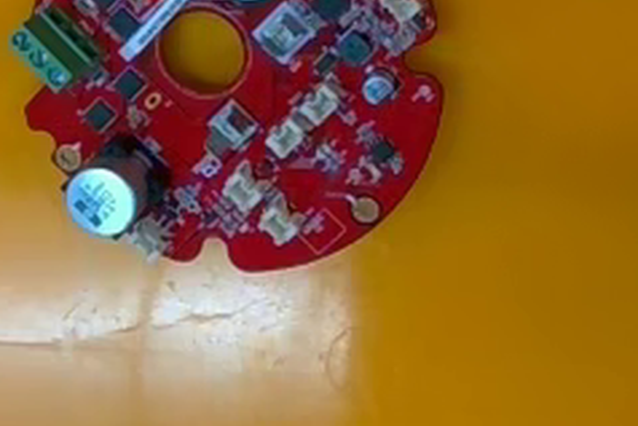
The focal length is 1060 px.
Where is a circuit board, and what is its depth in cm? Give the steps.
Pixel: (328, 119)
Edges: (41, 80), (440, 104)
Apparent span = √((440 - 41)² + (104 - 80)²) = 400 px
Actual span ≈ 8.5 cm
Distance = focal length · actual span / apparent span = 1060 · 8.5 / 400 = 22.5 cm
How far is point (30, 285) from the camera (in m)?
0.27
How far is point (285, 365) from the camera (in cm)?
27.6
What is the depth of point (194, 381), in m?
0.28
